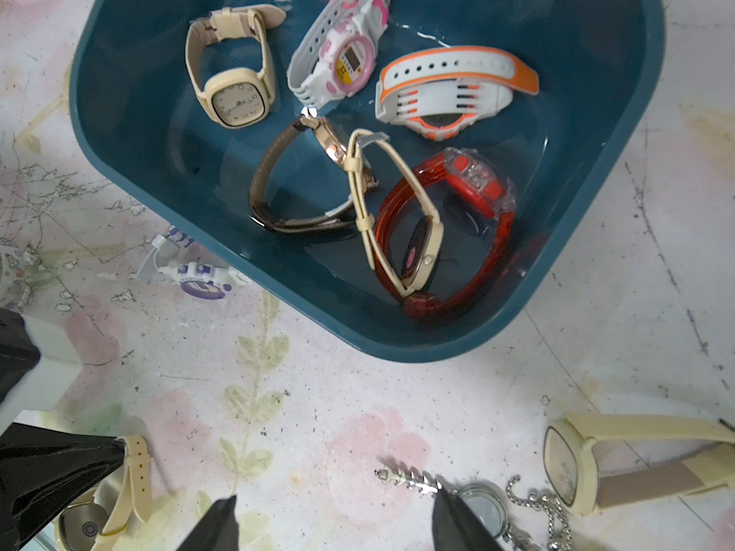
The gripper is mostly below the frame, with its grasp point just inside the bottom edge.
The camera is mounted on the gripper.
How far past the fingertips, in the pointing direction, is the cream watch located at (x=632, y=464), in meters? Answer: 0.065 m.
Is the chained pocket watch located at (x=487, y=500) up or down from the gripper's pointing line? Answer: Down.
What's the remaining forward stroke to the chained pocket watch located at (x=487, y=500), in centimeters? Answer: 6.4 cm.
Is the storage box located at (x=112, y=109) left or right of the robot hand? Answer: Left.
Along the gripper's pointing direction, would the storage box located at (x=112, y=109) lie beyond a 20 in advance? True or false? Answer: False.
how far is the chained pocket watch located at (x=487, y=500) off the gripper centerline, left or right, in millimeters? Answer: Right: 79 mm.
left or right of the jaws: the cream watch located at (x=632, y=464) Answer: Right.
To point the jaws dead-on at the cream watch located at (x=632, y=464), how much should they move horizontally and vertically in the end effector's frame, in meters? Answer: Right: 0.145 m, down: 0.052 m.
